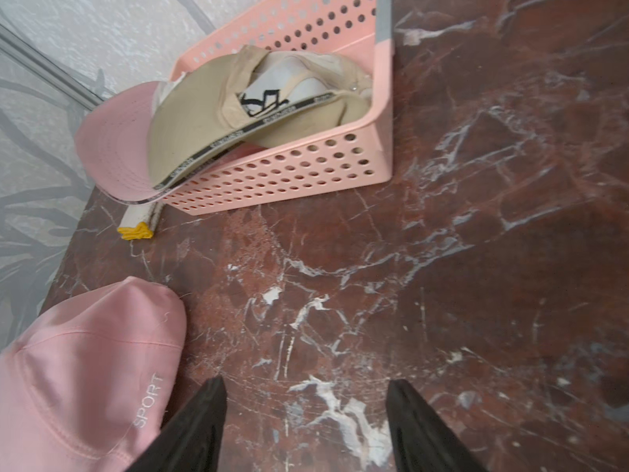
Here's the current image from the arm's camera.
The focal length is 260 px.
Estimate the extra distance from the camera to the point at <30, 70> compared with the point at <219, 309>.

25.2 cm.

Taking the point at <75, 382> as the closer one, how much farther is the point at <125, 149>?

5.0 cm.

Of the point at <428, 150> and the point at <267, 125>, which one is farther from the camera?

The point at <428, 150>.

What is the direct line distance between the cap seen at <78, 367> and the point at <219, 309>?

12.1 cm.

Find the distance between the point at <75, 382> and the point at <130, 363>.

4.0 cm.

